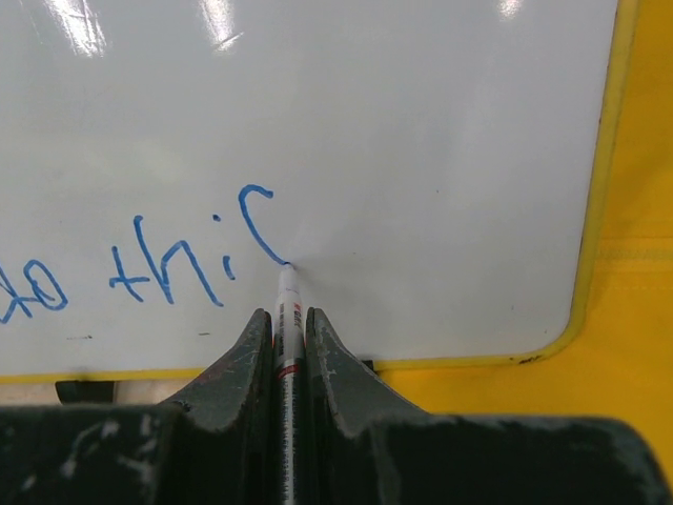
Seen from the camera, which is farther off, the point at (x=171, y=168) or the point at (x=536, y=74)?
the point at (x=171, y=168)
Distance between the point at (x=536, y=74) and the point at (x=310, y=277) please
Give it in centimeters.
about 11.4 centimetres
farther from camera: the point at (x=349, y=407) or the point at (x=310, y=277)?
the point at (x=310, y=277)
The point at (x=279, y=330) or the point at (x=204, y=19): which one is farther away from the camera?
the point at (x=204, y=19)
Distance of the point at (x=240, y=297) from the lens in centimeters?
about 20.8 centimetres
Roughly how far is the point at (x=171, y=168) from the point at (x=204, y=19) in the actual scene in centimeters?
about 5.7 centimetres
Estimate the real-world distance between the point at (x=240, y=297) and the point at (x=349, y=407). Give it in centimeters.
about 14.5 centimetres
